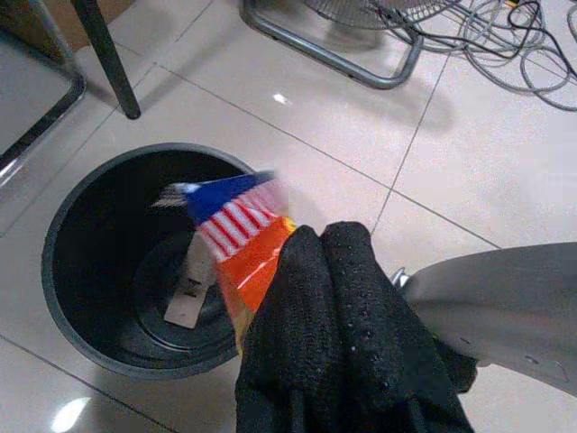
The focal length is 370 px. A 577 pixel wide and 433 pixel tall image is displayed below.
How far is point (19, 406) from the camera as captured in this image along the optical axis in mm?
534

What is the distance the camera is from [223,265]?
0.402ft

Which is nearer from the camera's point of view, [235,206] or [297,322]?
[297,322]

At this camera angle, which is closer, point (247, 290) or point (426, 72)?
point (247, 290)

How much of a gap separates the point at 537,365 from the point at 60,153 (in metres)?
0.77

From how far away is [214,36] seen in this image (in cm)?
83.6

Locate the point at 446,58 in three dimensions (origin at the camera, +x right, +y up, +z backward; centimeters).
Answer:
(40.1, 40.9, -94.7)

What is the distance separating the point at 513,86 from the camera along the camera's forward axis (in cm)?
95.6

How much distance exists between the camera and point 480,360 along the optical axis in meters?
0.28

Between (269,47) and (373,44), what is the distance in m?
0.27

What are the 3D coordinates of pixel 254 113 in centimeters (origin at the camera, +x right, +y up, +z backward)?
(-8.4, 21.9, -78.5)

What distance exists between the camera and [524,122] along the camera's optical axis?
92.6 cm

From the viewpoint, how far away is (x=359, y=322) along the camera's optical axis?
60mm

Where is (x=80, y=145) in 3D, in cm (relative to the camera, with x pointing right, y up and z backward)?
(-40.7, 13.1, -68.7)

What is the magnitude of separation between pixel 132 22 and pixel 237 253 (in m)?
0.89

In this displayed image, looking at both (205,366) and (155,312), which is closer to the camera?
(205,366)

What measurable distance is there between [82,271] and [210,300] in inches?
9.64

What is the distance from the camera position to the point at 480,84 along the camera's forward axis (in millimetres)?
940

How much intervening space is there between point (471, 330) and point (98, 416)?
0.56 metres

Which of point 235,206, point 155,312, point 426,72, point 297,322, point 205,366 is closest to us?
point 297,322

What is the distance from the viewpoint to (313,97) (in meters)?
0.83

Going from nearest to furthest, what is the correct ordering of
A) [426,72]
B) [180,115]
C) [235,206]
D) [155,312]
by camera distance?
[235,206], [155,312], [180,115], [426,72]

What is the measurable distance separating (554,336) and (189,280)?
54.2 cm
